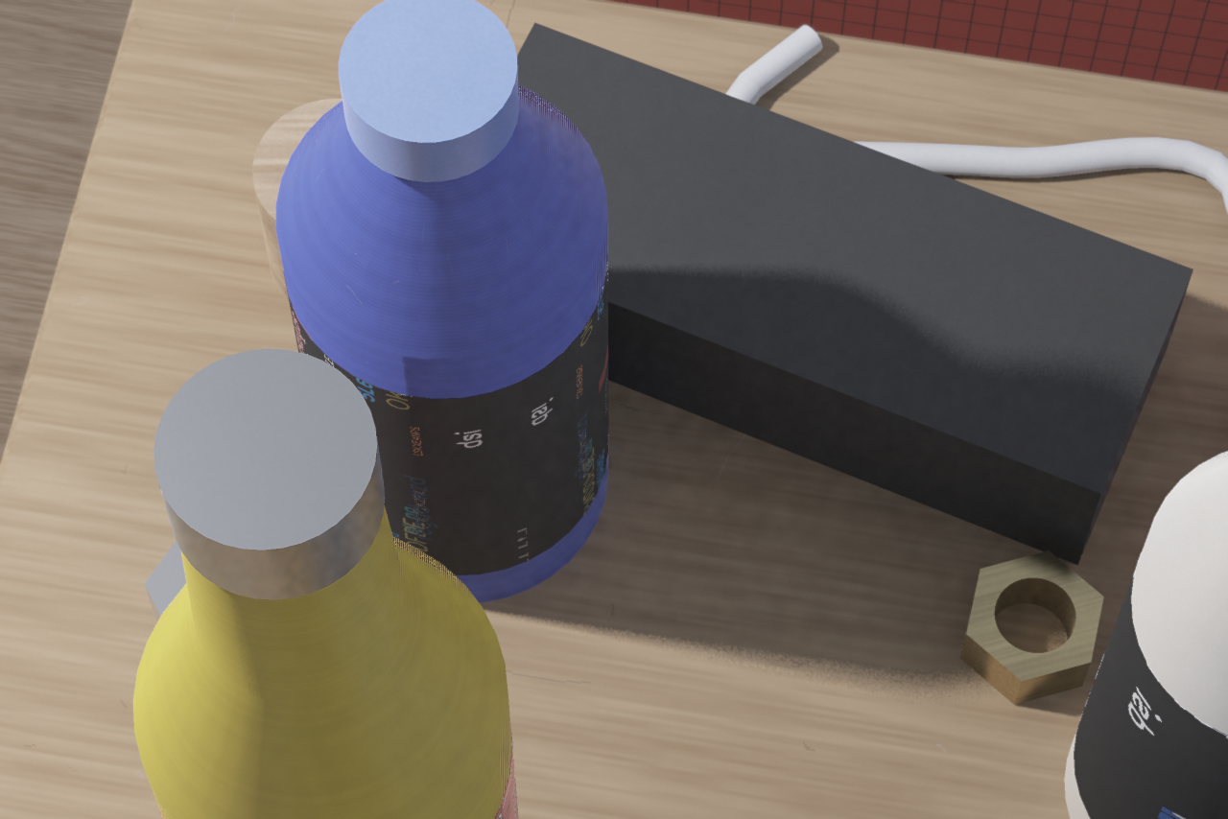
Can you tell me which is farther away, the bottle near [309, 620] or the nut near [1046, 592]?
Looks like the nut.
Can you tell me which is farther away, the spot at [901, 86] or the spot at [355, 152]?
Looks like the spot at [901, 86].
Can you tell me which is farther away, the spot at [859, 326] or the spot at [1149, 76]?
Looks like the spot at [1149, 76].
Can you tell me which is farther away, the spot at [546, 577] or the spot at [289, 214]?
Looks like the spot at [546, 577].
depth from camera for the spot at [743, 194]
Looks like 26.7 in.
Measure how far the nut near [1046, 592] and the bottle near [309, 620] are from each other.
Estimated: 9.9 in.
